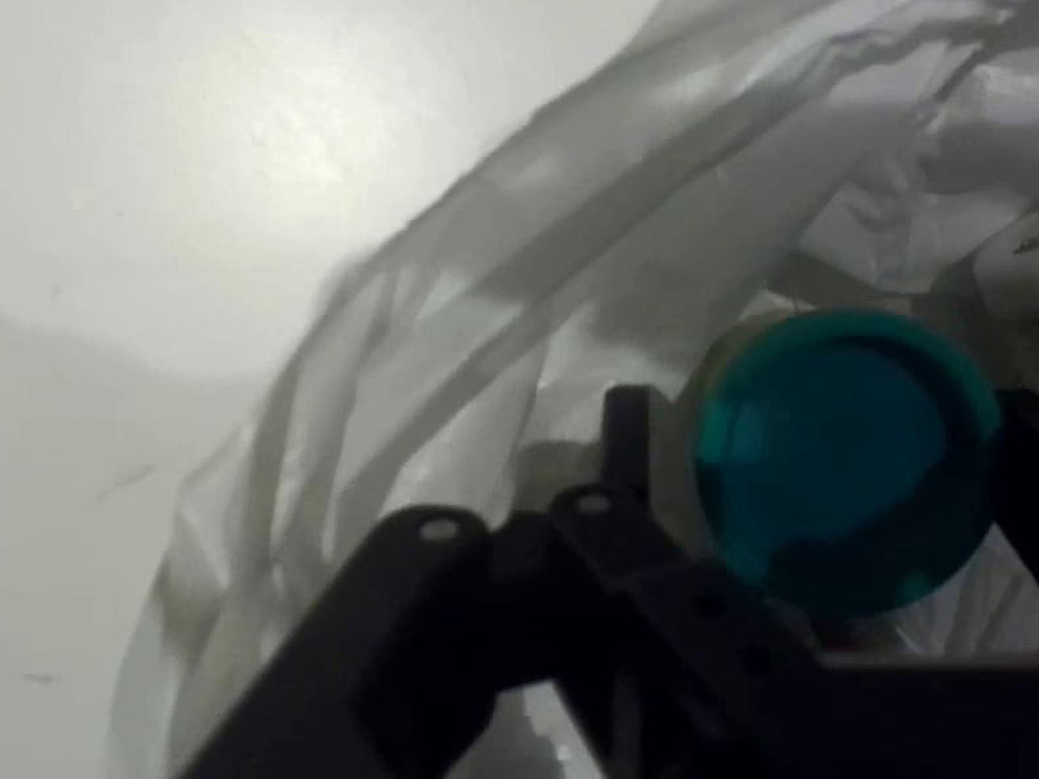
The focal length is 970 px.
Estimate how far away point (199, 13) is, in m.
0.194
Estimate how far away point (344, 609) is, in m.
0.101
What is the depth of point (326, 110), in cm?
19.7
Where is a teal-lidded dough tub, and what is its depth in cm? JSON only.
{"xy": [845, 469], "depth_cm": 15.5}
